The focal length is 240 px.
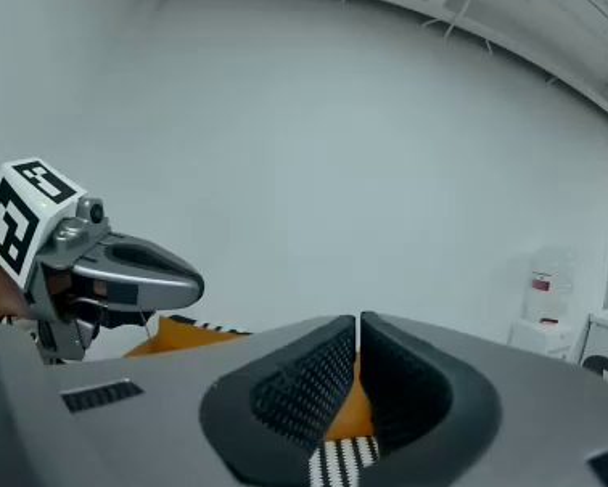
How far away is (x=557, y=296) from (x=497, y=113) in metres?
1.336

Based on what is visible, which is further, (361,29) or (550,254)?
(361,29)

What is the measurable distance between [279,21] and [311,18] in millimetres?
226

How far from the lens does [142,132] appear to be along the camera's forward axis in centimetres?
135.4

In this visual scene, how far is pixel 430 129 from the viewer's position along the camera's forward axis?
127.1cm

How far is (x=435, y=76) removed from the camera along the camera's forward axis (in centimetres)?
124.0

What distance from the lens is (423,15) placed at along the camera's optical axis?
1.197 metres

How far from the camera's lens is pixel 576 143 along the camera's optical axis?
121.0cm

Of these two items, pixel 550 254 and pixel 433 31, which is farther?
pixel 433 31

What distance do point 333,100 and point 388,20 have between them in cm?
83.7

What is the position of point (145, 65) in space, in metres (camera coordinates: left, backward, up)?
(1.169, -1.326, 1.148)

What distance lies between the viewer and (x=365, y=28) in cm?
123.6

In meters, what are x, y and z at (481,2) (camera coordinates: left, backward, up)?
(-1.214, -0.916, 1.707)

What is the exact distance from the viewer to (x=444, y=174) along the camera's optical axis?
4.222 ft

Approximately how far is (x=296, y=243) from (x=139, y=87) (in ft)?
4.870

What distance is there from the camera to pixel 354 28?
1.240m

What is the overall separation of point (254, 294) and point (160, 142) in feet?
3.491

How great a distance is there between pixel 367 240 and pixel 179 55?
1.727 meters

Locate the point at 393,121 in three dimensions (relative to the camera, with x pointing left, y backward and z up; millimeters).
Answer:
(-525, -1280, 732)

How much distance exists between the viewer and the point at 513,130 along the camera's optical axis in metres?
1.238
